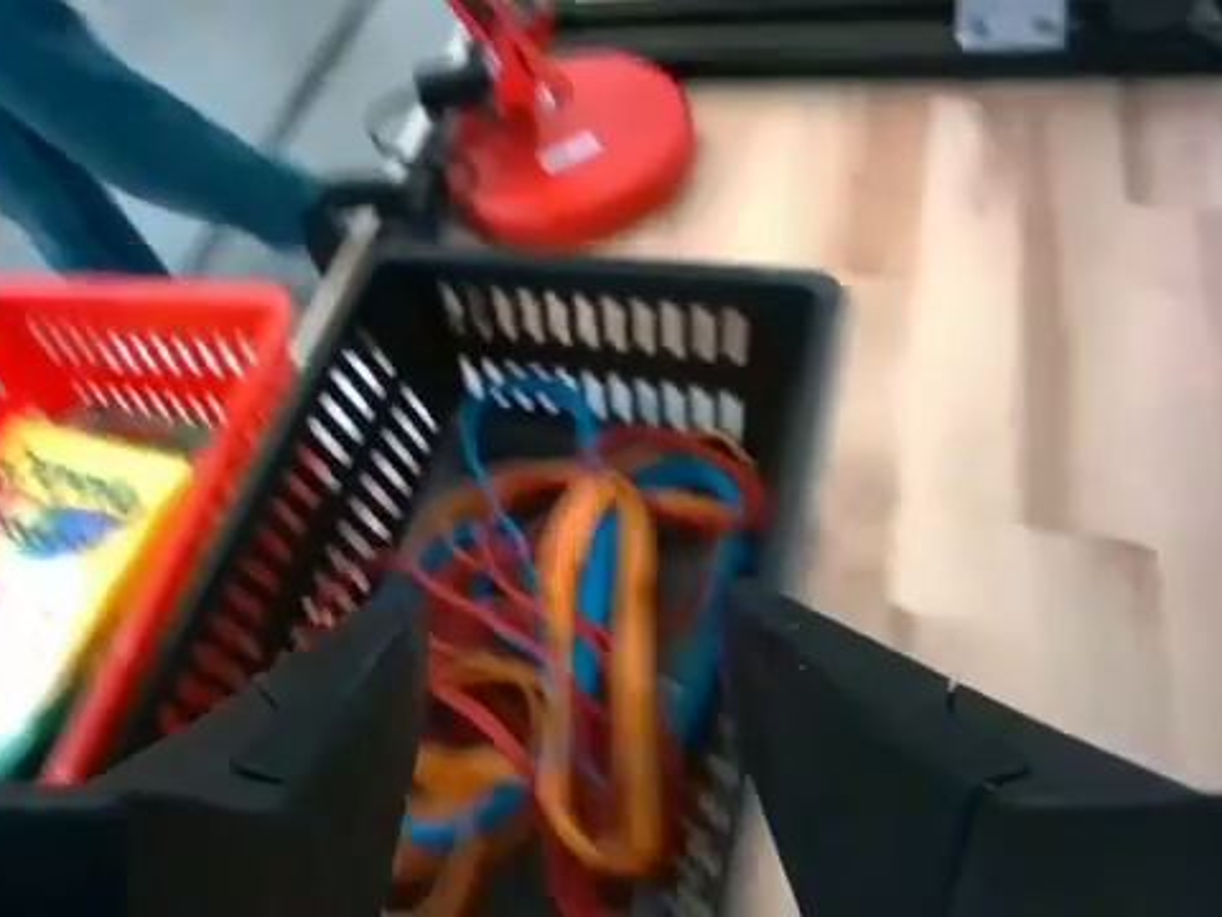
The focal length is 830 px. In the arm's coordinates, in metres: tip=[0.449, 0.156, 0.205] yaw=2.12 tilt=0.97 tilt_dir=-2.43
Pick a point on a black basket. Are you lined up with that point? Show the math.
Black basket: pixel (688, 345)
Spot straight below the gripper: (681, 866)
Offset right in the image ≈ 0.022 m
Offset up in the image ≈ 0.079 m
Image right, in the arm's axes = (cos(yaw), sin(yaw)) = (cos(2.12), sin(2.12)) = (-0.522, 0.853)
Image up, in the arm's axes = (-sin(yaw), cos(yaw)) = (-0.853, -0.522)
Move = offset right · image right + offset up · image up = 0.022 · (-0.522, 0.853) + 0.079 · (-0.853, -0.522) = (-0.079, -0.022) m
Target = tip + move = (0.449, 0.156) + (-0.079, -0.022) = (0.370, 0.134) m
Length of the move = √((-0.079)² + (-0.022)²) = 0.082 m
Lined up (within 0.02 m)? 0.082 ≥ 0.02, so no
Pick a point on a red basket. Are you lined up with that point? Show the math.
Red basket: pixel (151, 347)
Spot straight below the gripper: (681, 866)
Offset right in the image ≈ -0.112 m
Offset up in the image ≈ 0.102 m
Image right, in the arm's axes = (cos(yaw), sin(yaw)) = (cos(2.12), sin(2.12)) = (-0.522, 0.853)
Image up, in the arm's axes = (-sin(yaw), cos(yaw)) = (-0.853, -0.522)
Move = offset right · image right + offset up · image up = -0.112 · (-0.522, 0.853) + 0.102 · (-0.853, -0.522) = (-0.029, -0.149) m
Target = tip + move = (0.449, 0.156) + (-0.029, -0.149) = (0.420, 0.007) m
Length of the move = √((-0.029)² + (-0.149)²) = 0.152 m
Lined up (within 0.02 m)? 0.152 ≥ 0.02, so no
